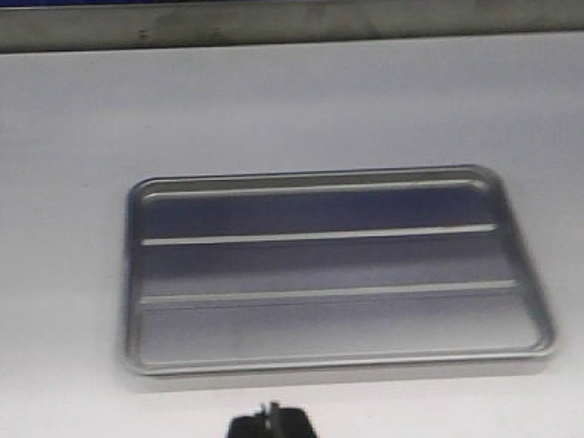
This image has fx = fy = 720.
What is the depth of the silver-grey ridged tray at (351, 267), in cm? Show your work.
Real size ≈ 23.3 cm
Edge pixels: (129, 278), (529, 261)
Apparent size = √((529 - 129)² + (278 - 261)²) = 400 px
Distance = focal length · real size / apparent size = 720 · 23.3 / 400 = 41.9 cm
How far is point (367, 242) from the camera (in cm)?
43.9
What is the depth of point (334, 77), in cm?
54.5
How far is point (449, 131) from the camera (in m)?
0.51
